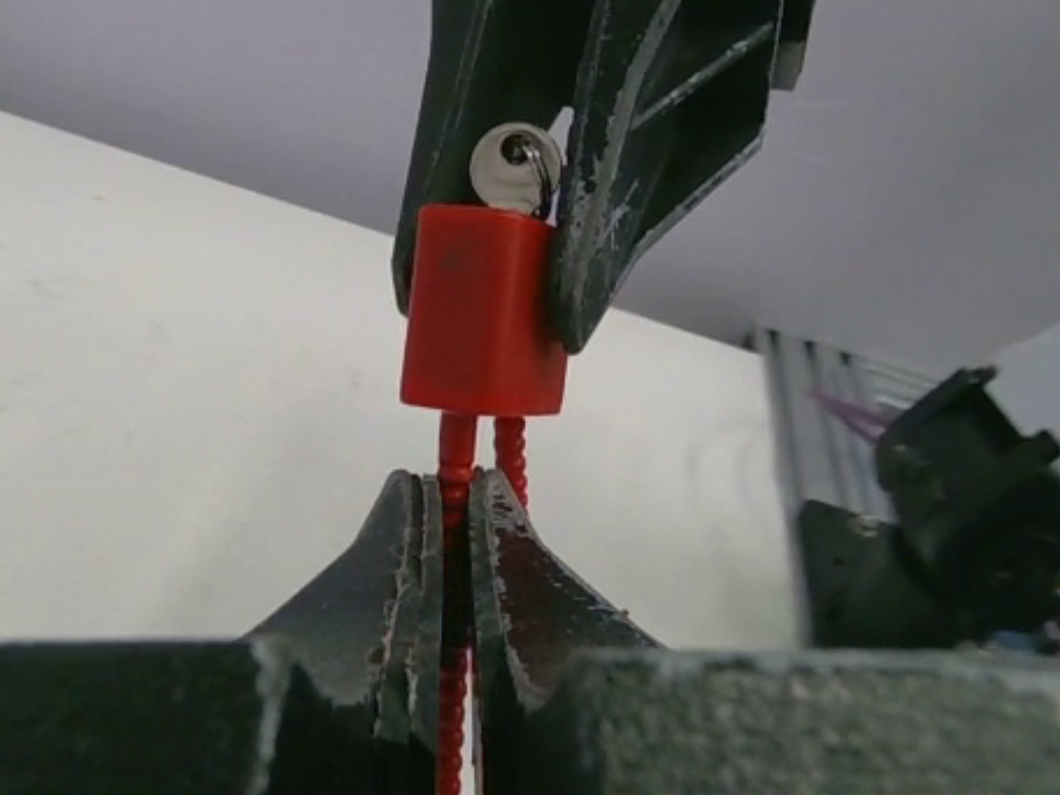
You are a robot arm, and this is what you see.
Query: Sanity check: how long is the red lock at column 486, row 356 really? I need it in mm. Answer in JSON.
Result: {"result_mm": 30}
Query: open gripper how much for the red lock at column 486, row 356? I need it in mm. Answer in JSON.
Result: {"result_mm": 21}
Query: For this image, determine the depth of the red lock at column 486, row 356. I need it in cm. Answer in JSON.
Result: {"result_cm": 13.2}
